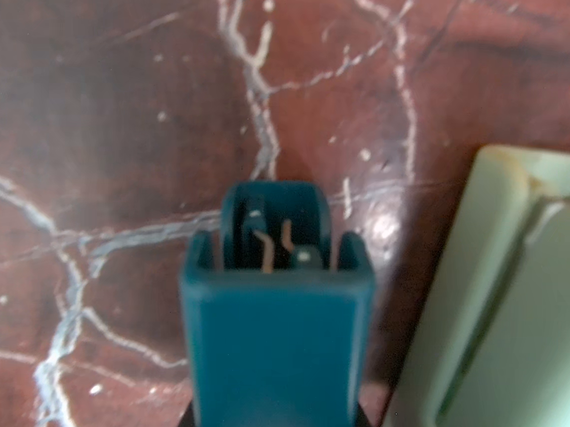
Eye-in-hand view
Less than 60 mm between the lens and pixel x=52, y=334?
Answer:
No.
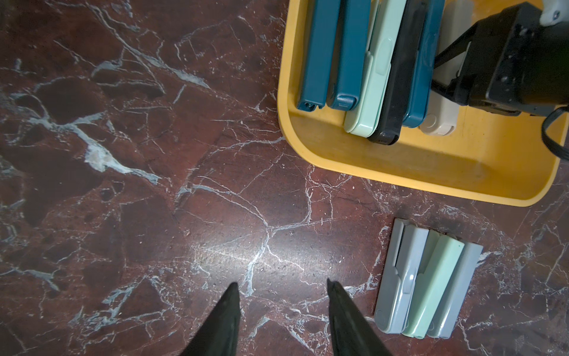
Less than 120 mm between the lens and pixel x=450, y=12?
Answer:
No.
